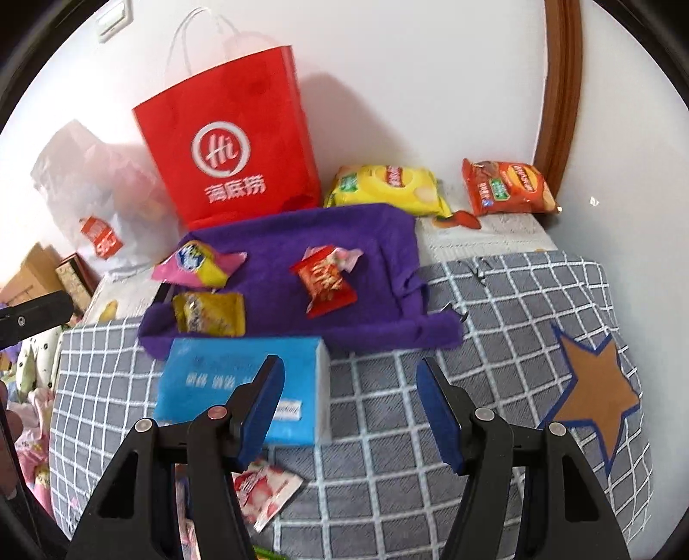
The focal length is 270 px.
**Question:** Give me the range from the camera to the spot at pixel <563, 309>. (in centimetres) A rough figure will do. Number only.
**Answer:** 26

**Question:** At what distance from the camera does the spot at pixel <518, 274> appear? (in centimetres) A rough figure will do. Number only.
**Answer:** 30

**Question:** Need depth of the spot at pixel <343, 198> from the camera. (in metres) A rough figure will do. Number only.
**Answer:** 0.37

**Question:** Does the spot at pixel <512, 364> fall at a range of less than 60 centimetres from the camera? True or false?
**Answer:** true

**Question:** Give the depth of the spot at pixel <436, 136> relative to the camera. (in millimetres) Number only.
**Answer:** 401

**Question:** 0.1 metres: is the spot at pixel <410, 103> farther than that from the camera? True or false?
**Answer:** true

